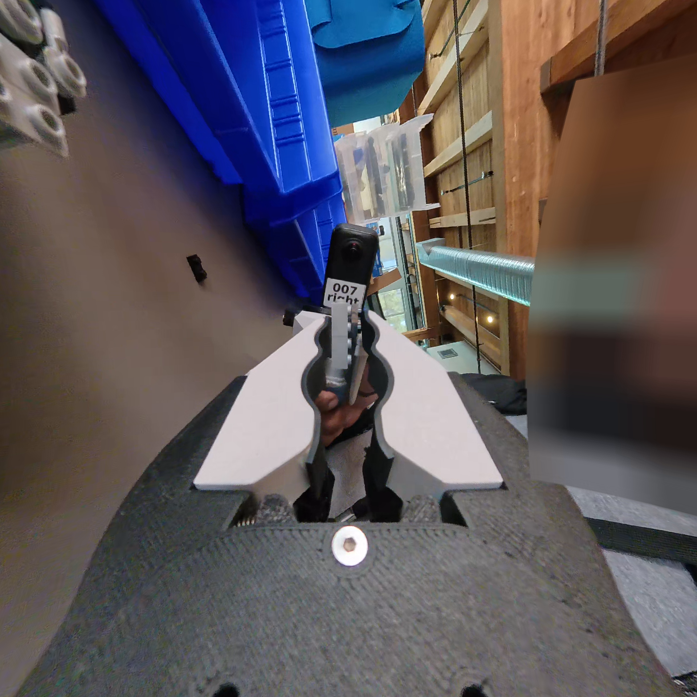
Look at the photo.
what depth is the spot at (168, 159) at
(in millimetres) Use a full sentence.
In camera coordinates, the spot at (168, 159) has a depth of 183mm.

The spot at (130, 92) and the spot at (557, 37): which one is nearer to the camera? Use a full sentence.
Between the spot at (557, 37) and the spot at (130, 92), the nearer to the camera turns out to be the spot at (130, 92).

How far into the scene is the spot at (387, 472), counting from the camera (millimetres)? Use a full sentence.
The depth of the spot at (387, 472) is 72mm.

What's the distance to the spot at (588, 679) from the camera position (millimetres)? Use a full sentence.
The estimated depth of the spot at (588, 679) from the camera is 38mm.

